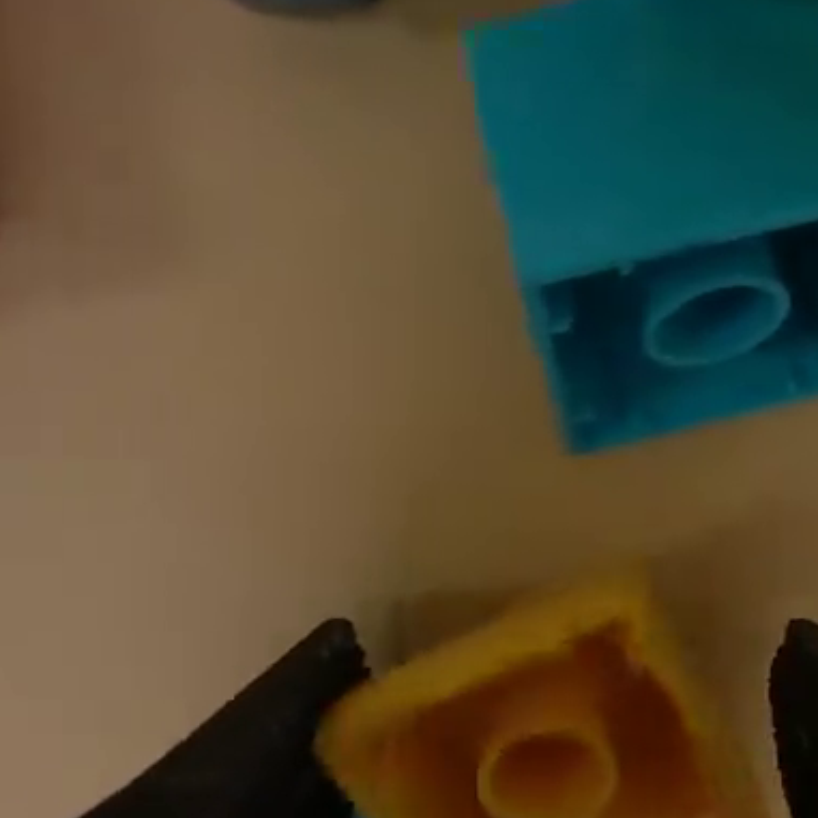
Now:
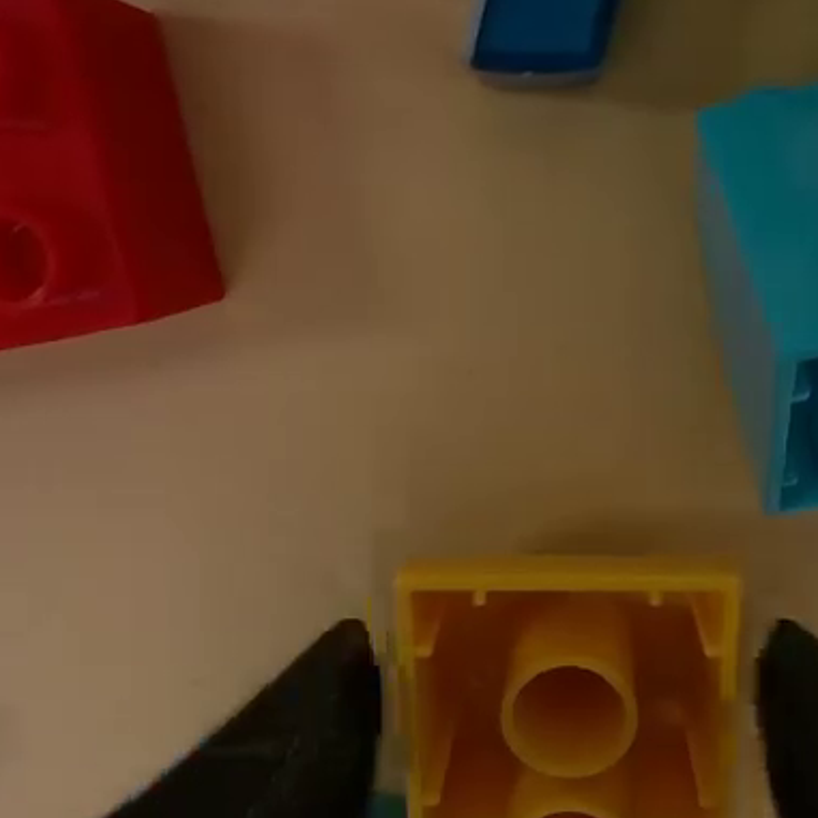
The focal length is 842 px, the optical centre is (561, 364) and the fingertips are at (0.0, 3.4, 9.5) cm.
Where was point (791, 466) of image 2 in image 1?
[580, 402]
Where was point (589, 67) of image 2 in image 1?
out of view
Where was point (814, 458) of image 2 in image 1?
[615, 396]
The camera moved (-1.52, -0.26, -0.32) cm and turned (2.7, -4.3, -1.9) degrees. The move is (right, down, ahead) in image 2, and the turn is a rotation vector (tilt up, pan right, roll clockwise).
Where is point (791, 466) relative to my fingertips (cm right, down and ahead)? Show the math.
Same point in image 1: (580, 402)
Lens distortion: small
With the camera's turn undone = (580, 402) rotated by (-2.7, 4.3, 1.9) degrees = (642, 444)
Shift in x = 642 - 791 = -149 px
Pixels from centre = 642 - 561 = 81 px
Depth = (focal length × move right - pixels from centre × move ahead) / shift = (842 × (-1.52) - 81 × (-0.32)) / (-149) = (-1279.84 - (-25.92)) / (-149) = -1253.92 / (-149) = 8.4 cm
Right of the camera = (x - centre x) × depth / focal length = (791 - 561) × 8.4 / 842 = 2.3 cm
Down from the camera = (y - centre y) × depth / focal length = (466 - 364) × 8.4 / 842 = 1.0 cm
From the fingertips = (right, down, depth) - fingertips = (2.3, 1.0, 8.4) - (0.0, 3.4, 9.5) = (2.3, -2.4, -1.1) cm
Would closing now pinch that exact spot? no
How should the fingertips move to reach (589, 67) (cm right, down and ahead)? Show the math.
Same point in image 1: out of view, so can't triangulate
Depth by eye ≈ 8.0 cm
Right of the camera = (x - centre x) × depth / focal length = (589 - 561) × 8.0 / 842 = 0.3 cm
Down from the camera = (y - centre y) × depth / focal length = (67 - 364) × 8.0 / 842 = -2.8 cm
From the fingertips = (right, down, depth) - fingertips = (0.3, -2.8, 8.0) - (0.0, 3.4, 9.5) = (0.3, -6.2, -1.5) cm
Would closing now pinch that exact spot? no
